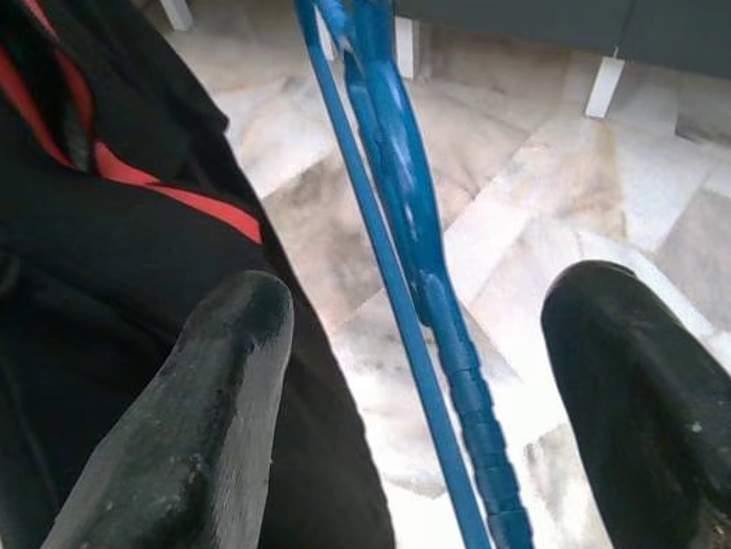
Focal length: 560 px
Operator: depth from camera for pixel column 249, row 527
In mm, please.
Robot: Looks like 74 mm.
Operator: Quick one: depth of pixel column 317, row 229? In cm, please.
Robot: 99.6 cm.
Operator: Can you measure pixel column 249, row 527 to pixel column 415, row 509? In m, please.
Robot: approx 0.746 m
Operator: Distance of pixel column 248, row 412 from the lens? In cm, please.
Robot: It's about 7.2 cm away.
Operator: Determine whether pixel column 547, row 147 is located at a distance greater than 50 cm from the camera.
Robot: Yes
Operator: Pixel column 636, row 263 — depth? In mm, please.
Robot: Pixel column 636, row 263 sits about 907 mm away.
